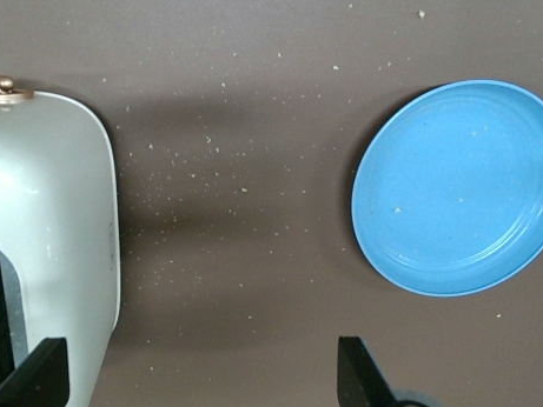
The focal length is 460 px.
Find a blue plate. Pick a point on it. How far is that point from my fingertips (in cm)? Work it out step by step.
Where the fingertips would meet: pixel (204, 346), depth ~ 16.4 cm
Blue plate: pixel (463, 187), depth ~ 40.8 cm
Ahead = object depth - fingertip depth = 40.8 - 16.4 = 24.4 cm
Right of the fingertips ~ 21.7 cm
Down from the fingertips ~ -5.0 cm
Total distance = sqrt(ahead**2 + right**2 + down**2) = sqrt(24.4**2 + 21.7**2 + (-5.0)**2) = 33.0 cm
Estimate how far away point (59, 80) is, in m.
0.358
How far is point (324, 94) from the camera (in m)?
0.380
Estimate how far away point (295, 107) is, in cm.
38.1
